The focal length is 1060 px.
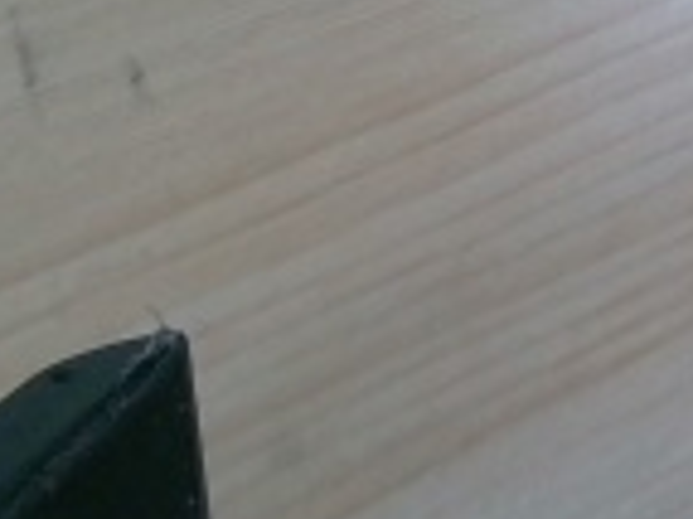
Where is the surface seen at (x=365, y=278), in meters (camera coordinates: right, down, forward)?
(0.004, 0.004, 0.194)

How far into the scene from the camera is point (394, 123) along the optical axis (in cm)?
21.7

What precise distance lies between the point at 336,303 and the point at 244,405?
24 mm

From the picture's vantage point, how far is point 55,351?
0.653 feet

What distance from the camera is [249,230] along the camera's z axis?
208mm

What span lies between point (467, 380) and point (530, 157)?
2.01 inches

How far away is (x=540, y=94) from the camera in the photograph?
214 mm

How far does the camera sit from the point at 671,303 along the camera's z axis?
177mm

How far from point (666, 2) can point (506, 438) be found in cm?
11.1

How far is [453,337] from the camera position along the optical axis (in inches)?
7.19

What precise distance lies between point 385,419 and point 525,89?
0.261 ft

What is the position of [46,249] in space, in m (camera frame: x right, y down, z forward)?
(-0.054, -0.001, 0.214)

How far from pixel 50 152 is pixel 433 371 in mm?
98

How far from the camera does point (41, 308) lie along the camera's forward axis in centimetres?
20.6

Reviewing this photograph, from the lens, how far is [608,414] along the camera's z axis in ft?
0.547

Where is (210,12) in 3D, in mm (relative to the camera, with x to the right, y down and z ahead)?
(-28, -55, 250)

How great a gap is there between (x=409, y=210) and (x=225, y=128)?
4.6cm

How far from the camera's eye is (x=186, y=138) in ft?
0.743
